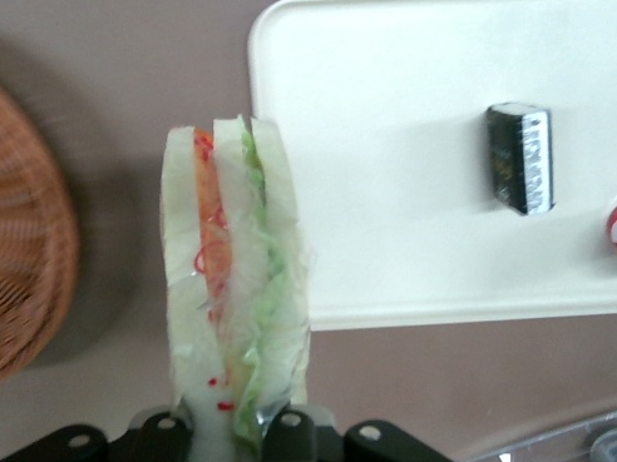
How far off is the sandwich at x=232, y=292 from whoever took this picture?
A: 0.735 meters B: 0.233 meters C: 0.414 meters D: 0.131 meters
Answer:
D
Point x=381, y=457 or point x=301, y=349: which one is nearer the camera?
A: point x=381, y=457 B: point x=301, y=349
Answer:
A
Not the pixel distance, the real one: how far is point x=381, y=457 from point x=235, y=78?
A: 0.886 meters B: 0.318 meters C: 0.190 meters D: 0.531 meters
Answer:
B
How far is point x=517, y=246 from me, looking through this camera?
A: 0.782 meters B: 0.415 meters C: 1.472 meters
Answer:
B
